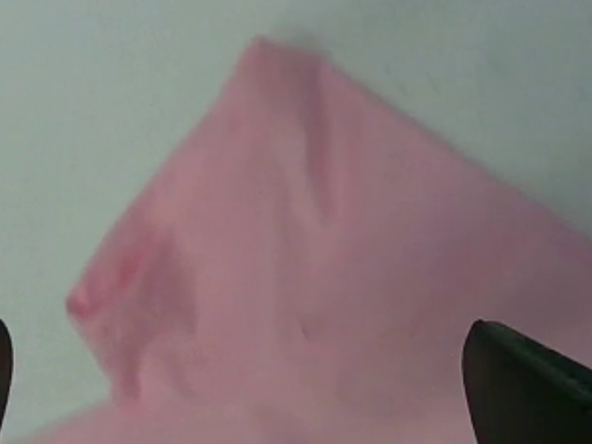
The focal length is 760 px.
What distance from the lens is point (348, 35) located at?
11.28 inches

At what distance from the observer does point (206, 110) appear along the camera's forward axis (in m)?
0.304

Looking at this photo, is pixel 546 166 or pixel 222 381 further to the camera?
pixel 222 381

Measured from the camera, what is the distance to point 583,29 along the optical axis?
260mm

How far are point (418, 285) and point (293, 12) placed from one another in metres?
0.115

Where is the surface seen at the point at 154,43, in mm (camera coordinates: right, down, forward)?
(-59, -75, 314)

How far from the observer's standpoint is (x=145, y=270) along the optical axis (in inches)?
12.12

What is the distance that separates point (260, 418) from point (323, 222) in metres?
0.078

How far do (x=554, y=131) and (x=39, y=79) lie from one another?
217 millimetres

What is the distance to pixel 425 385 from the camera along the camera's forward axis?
0.269m

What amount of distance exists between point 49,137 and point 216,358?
0.409 feet

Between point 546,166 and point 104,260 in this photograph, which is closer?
point 546,166

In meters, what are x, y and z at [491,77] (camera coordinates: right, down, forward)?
(0.067, -0.050, 0.268)

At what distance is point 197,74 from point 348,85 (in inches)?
2.53

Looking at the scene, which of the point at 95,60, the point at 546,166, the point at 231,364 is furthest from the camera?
the point at 95,60

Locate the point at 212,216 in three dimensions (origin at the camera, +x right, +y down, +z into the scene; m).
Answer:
(-0.034, -0.002, 0.300)

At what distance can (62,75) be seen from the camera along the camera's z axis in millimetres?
328

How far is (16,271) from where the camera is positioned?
330 mm

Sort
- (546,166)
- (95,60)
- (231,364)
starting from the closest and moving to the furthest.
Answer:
(546,166) < (231,364) < (95,60)

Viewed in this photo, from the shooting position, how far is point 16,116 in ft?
1.101

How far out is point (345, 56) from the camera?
0.286m

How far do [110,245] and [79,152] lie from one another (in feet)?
0.142

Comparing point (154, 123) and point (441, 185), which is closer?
point (441, 185)
